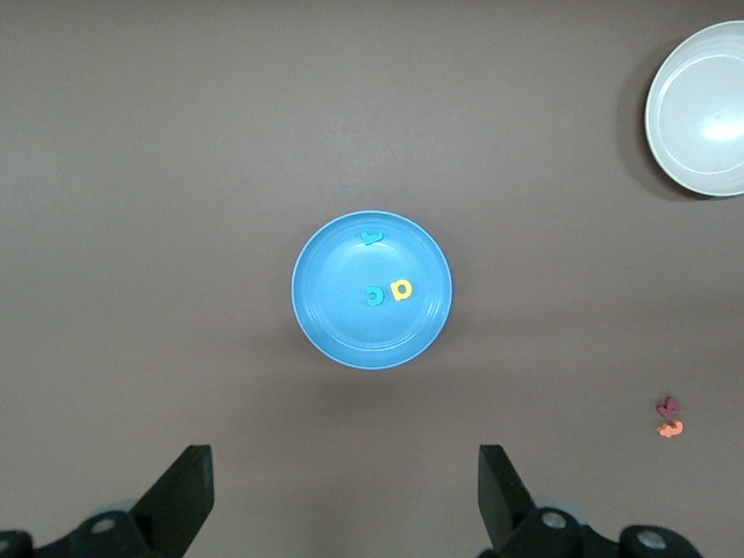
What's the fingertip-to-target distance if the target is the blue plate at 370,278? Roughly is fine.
41 centimeters.

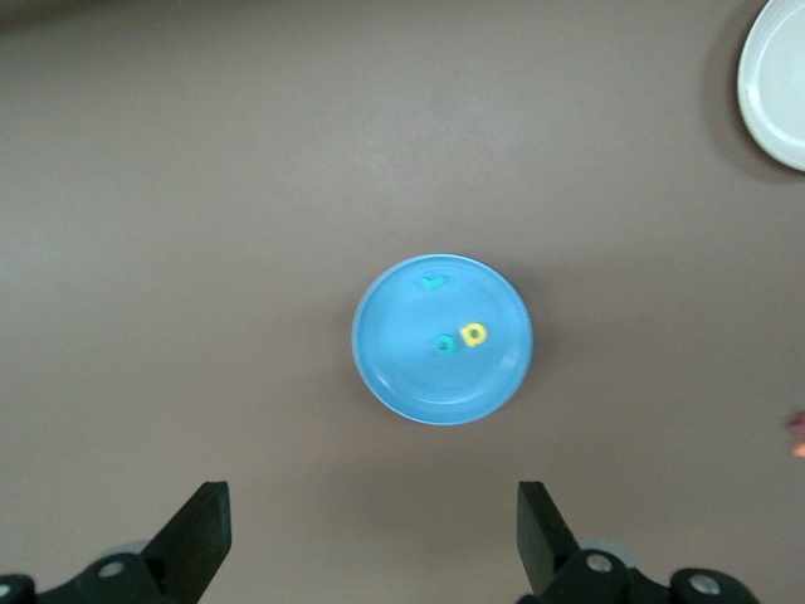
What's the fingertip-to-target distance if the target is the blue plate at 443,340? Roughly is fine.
40 centimeters.

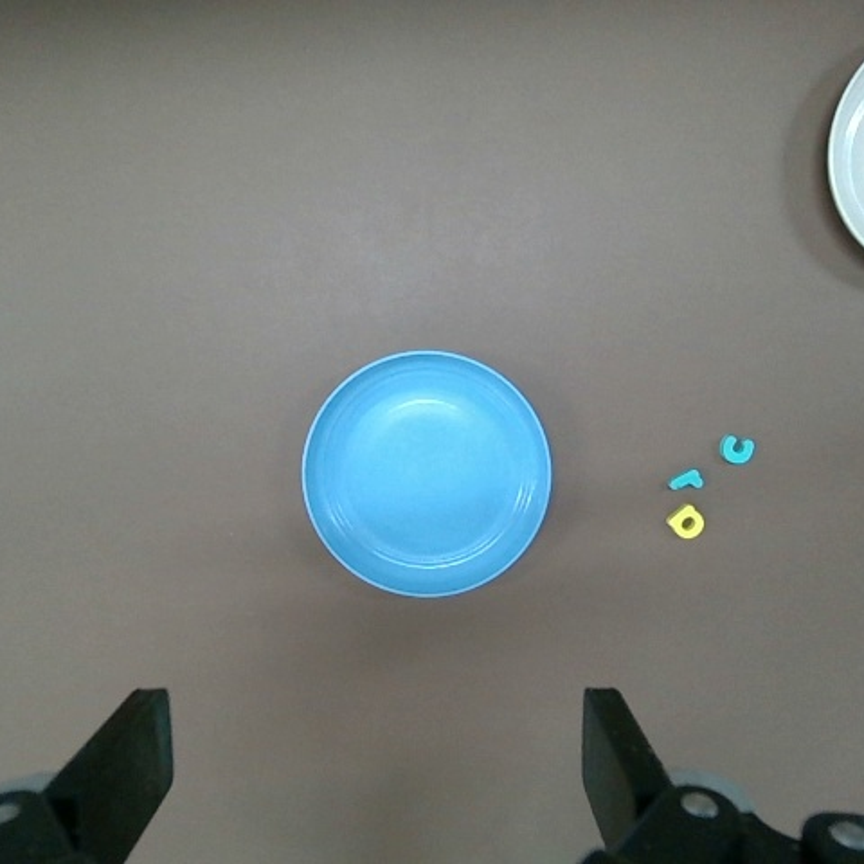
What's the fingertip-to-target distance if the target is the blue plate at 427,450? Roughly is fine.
41 centimeters.

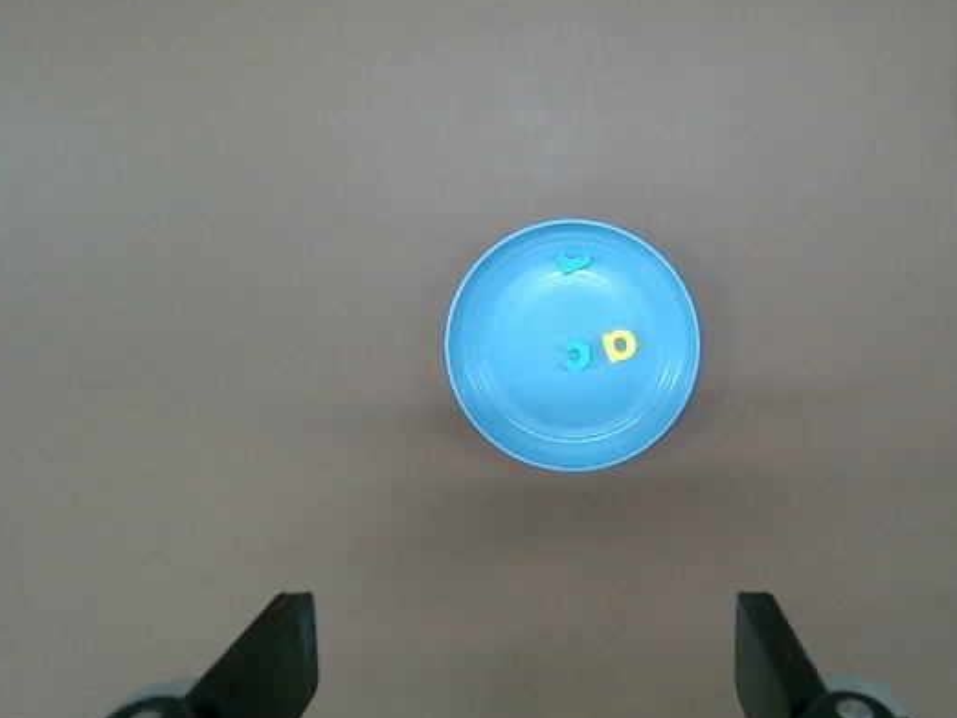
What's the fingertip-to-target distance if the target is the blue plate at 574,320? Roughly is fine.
41 centimeters.

